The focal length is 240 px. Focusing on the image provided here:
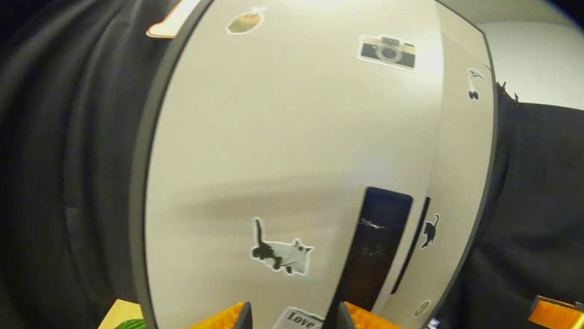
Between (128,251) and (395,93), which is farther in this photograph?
(128,251)

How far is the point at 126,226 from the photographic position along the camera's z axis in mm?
512

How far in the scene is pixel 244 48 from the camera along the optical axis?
186mm

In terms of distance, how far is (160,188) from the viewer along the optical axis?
18.8 cm

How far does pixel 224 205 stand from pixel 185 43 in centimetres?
18.7

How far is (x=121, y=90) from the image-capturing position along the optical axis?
480mm

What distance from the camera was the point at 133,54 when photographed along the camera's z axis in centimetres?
47.3

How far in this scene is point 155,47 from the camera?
19.17 inches

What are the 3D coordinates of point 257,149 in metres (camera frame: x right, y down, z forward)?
(-0.026, -0.013, 0.182)

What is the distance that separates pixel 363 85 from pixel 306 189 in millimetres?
105

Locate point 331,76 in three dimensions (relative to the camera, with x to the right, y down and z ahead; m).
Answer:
(0.030, -0.082, 0.178)

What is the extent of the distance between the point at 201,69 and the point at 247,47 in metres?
0.05

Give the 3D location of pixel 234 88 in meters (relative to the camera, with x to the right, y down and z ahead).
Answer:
(-0.047, -0.074, 0.185)

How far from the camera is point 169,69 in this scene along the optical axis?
0.19 m

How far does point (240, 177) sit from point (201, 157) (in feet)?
0.13

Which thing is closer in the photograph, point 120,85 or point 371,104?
point 371,104

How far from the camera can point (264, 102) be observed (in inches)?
7.20

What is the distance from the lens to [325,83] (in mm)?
178

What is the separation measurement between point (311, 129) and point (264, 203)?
0.241ft

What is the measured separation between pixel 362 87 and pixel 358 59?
3.0cm

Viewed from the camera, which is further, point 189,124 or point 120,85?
point 120,85
